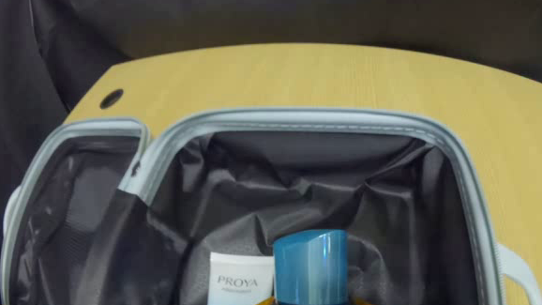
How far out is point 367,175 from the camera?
0.793 ft

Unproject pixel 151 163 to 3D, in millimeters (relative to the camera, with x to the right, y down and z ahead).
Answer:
(-93, 9, 215)

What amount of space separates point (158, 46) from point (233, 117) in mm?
514

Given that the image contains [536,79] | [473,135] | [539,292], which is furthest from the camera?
[536,79]

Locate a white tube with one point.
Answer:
[237,288]

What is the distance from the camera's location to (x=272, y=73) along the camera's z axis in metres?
0.434

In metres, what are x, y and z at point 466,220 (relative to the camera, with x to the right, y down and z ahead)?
(0.123, 0.048, 0.152)

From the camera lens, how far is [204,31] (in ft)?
1.815

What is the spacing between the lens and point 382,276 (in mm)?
194

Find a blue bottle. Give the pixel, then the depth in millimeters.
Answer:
(311, 294), 112 millimeters

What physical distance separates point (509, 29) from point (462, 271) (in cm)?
49.5

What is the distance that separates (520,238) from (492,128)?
0.181m

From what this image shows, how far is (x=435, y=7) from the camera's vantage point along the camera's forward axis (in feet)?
1.212

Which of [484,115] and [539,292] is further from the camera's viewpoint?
[484,115]

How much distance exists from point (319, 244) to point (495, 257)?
108 mm

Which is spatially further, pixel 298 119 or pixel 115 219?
pixel 298 119

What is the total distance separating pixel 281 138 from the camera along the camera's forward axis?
234mm

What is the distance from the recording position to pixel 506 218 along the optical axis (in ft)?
0.700

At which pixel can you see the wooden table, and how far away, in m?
[368,83], 0.391 m

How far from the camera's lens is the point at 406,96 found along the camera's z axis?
362 mm
